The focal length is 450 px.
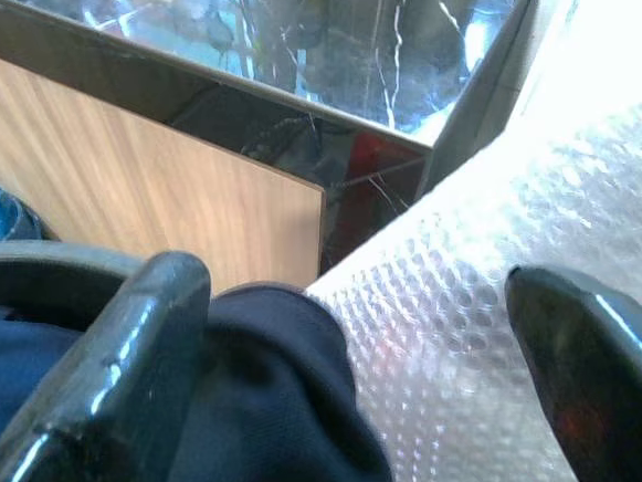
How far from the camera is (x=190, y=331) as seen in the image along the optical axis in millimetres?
80

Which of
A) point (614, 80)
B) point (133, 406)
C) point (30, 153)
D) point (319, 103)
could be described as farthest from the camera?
point (30, 153)

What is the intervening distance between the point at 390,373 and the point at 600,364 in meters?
0.146

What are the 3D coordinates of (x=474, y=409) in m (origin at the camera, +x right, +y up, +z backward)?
(0.064, -0.070, -0.187)

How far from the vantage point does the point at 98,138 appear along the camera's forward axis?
648mm

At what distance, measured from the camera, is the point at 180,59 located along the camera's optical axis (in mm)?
452

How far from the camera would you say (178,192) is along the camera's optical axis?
628mm

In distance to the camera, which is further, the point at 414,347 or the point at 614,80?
the point at 414,347

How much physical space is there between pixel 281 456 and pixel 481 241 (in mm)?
105

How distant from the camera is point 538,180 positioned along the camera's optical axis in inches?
5.96

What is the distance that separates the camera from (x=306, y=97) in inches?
15.86

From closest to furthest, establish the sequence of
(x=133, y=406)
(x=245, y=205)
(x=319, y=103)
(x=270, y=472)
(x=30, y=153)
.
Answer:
(x=133, y=406) → (x=270, y=472) → (x=319, y=103) → (x=245, y=205) → (x=30, y=153)

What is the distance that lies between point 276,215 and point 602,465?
48.0cm

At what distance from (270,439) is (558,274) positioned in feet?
0.233

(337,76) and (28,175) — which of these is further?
(28,175)

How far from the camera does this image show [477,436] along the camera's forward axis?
19.1 centimetres

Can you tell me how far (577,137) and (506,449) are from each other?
0.418ft

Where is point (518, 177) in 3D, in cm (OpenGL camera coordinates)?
(7.0, 2.2, -15.8)

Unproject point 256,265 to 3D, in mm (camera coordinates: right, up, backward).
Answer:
(-92, -36, -657)

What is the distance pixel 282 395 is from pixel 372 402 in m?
0.125

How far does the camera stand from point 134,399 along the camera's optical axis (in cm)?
6.1

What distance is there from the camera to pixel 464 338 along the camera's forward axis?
0.582 ft

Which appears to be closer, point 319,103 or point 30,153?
point 319,103
